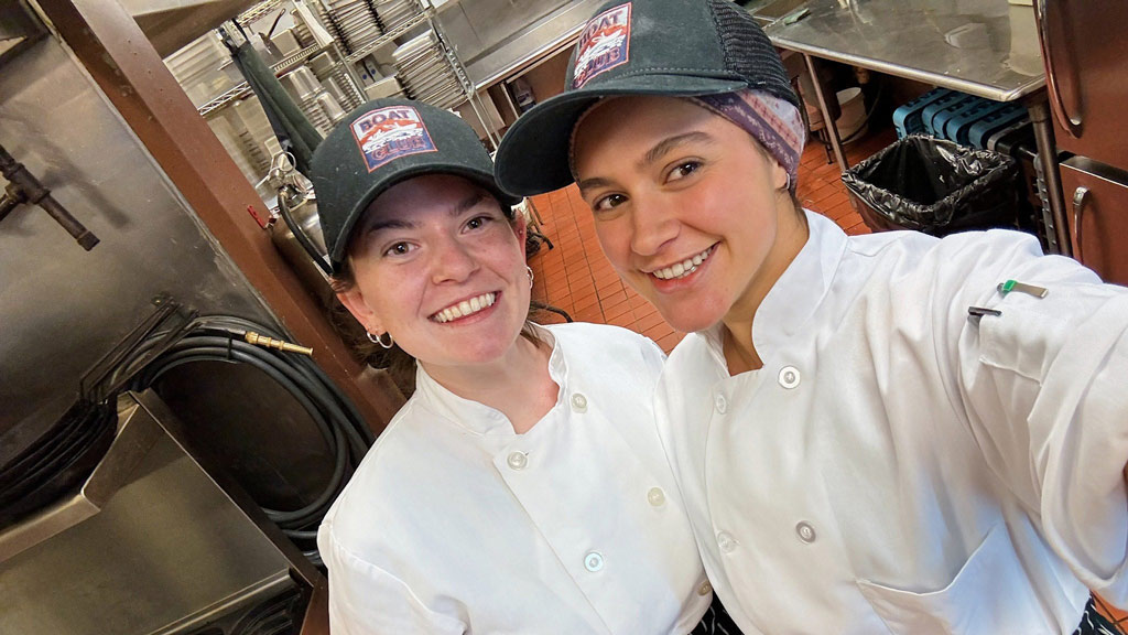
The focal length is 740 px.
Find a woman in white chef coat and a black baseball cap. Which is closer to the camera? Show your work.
Woman in white chef coat: at (487, 416), depth ≈ 90.9 cm
Black baseball cap: at (390, 161), depth ≈ 81.7 cm
Compare the depths: 81.7 < 90.9
Closer to the camera: black baseball cap
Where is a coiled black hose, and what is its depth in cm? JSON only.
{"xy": [286, 376], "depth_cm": 139.5}
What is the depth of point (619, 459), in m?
0.930
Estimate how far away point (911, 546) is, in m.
0.662
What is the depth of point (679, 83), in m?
0.651
